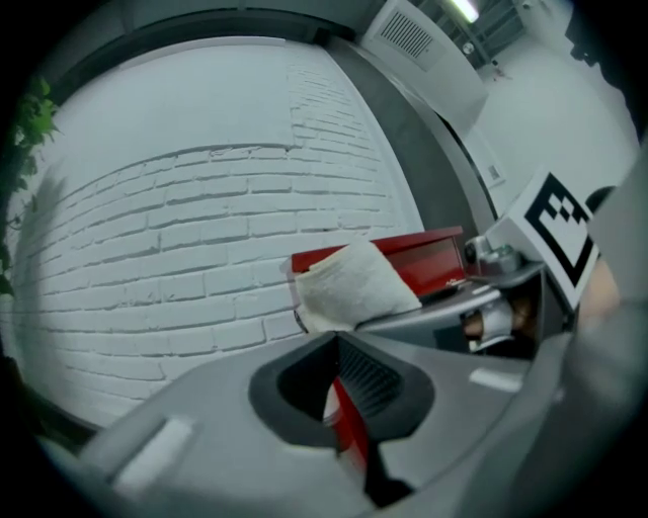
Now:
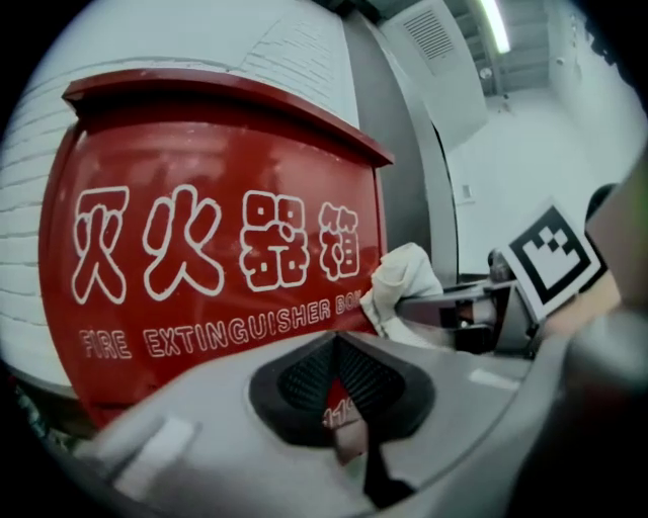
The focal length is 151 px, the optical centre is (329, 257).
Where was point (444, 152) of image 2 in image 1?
[460, 138]
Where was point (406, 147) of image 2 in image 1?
[451, 187]
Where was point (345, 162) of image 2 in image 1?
[446, 252]
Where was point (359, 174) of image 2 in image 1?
[451, 254]
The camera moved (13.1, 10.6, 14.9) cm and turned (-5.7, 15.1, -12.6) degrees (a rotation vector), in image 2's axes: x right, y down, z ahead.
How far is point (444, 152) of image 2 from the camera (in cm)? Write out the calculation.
In image 1: (460, 138)
Lens distortion: too large to triangulate
Depth by eye ~ 217.0 cm
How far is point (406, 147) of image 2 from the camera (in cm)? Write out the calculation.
In image 1: (451, 187)
Lens distortion: too large to triangulate
Depth by eye ~ 34.6 cm
